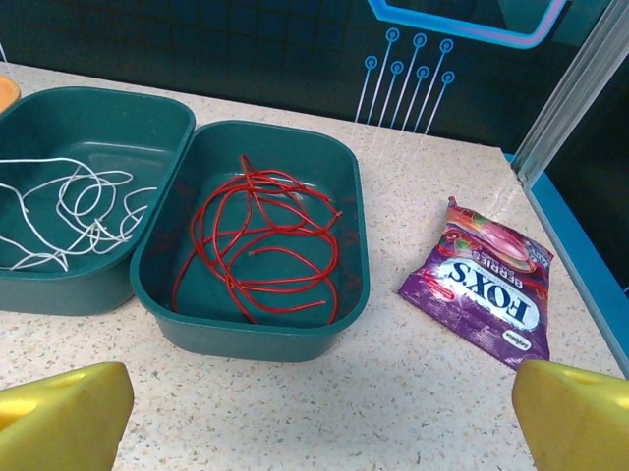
Q1. What distance separates the purple candy packet from the camera?
A1. 336 millimeters.

Q2. Determine whether the purple candy packet is narrower than 200 millimeters.
A2. Yep.

